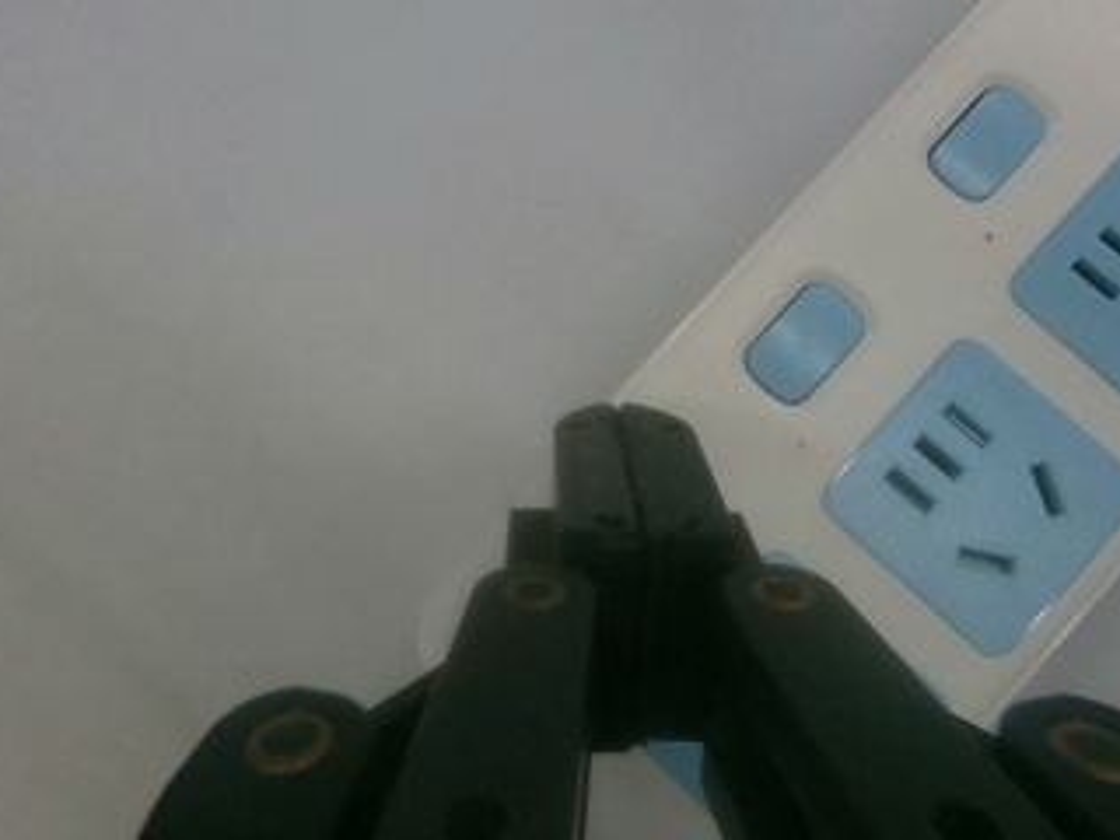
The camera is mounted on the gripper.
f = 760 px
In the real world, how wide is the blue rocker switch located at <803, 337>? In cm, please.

Around 1.1 cm, I'd say.

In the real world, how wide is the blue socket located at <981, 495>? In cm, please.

Around 3.4 cm, I'd say.

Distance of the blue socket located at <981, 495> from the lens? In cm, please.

The camera is 10.9 cm from the blue socket located at <981, 495>.

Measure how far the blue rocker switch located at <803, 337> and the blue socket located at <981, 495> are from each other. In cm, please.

Around 3.4 cm.

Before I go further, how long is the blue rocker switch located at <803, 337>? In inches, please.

0.8 in.

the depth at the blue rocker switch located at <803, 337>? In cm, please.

That's 11.3 cm.

